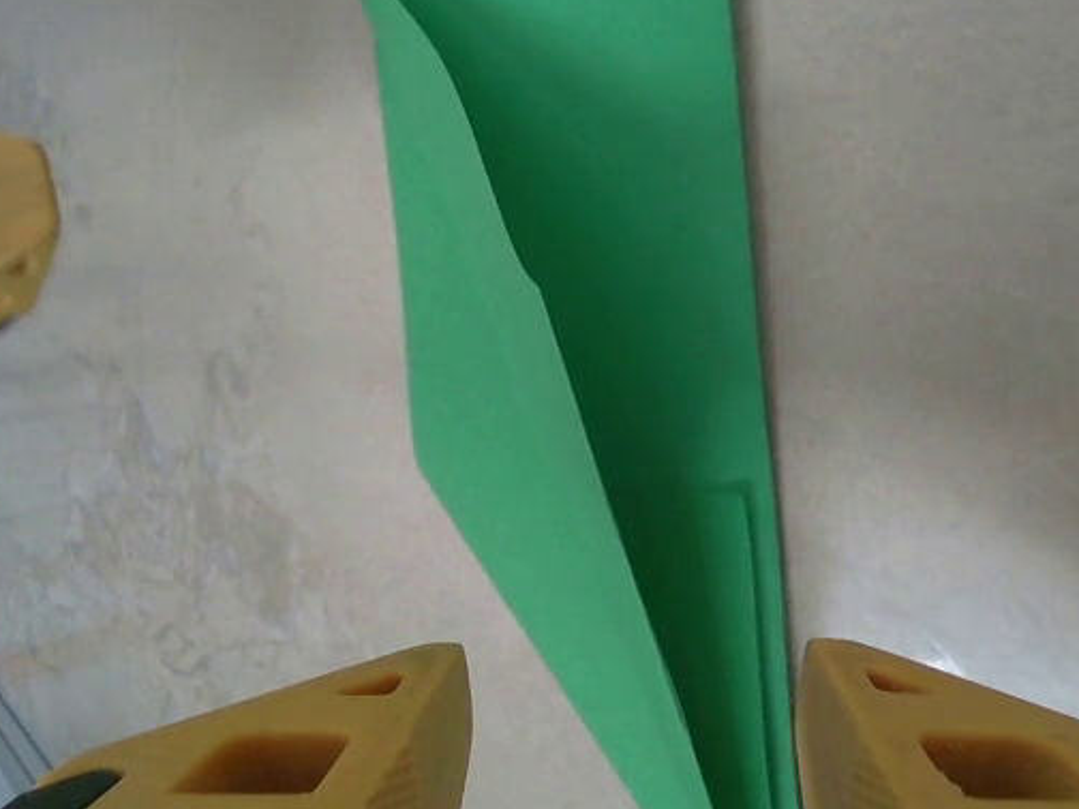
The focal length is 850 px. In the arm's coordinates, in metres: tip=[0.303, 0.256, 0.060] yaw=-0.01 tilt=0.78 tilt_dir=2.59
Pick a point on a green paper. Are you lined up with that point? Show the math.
Green paper: at (557, 54)
Where the gripper would land if it went straight down: (839, 573)
Offset right in the image: about -0.055 m
Offset up in the image: about 0.085 m
Image right, in the arm's axes = (cos(yaw), sin(yaw)) = (cos(-0.01), sin(-0.01)) = (1.000, -0.010)
Image up, in the arm's axes = (-sin(yaw), cos(yaw)) = (0.010, 1.000)
Move = offset right * image right + offset up * image up = -0.055 * (1.000, -0.010) + 0.085 * (0.010, 1.000) = (-0.054, 0.086) m
Goal = tip + move = (0.303, 0.256) + (-0.054, 0.086) = (0.249, 0.342) m
Length of the move = sqrt((-0.054)^2 + 0.086^2) = 0.102 m
Lined up (within 0.02 m)? 0.102 >= 0.02, so no
